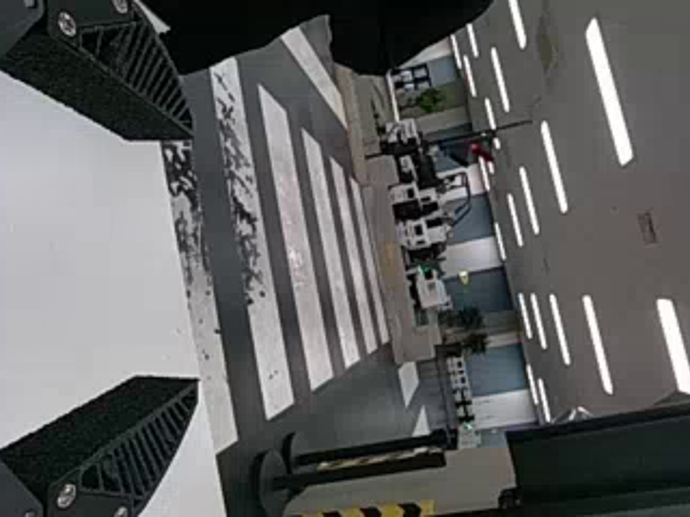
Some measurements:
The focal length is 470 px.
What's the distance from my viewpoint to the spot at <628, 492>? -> Approximately 130.4 cm.
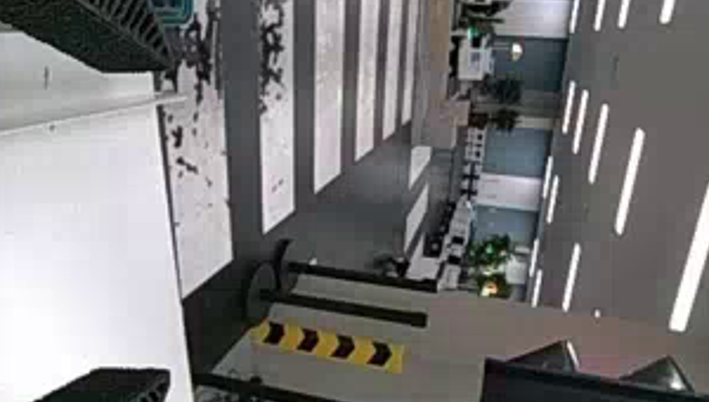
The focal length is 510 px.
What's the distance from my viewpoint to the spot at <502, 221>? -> Approximately 1536.5 cm.
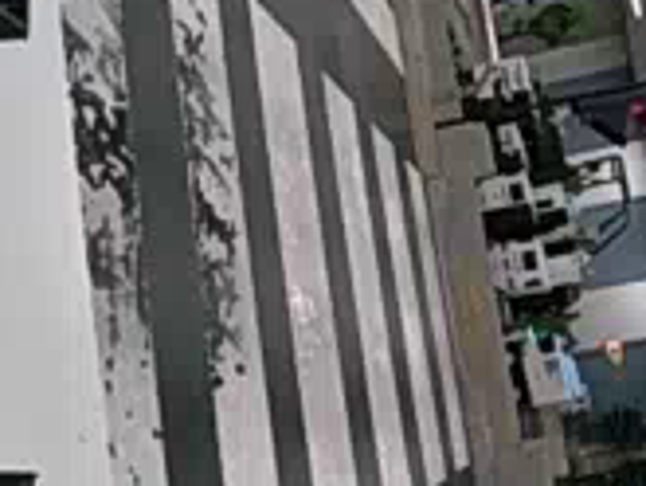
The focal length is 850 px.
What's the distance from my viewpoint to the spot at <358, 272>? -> Approximately 433.9 cm.
